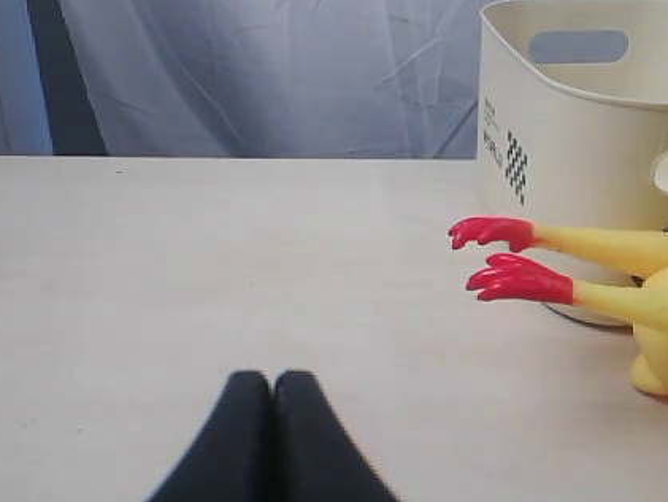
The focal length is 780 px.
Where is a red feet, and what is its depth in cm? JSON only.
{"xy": [481, 229], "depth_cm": 39.2}
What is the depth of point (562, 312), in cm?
47.5
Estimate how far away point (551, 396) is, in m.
0.414
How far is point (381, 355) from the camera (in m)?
0.448
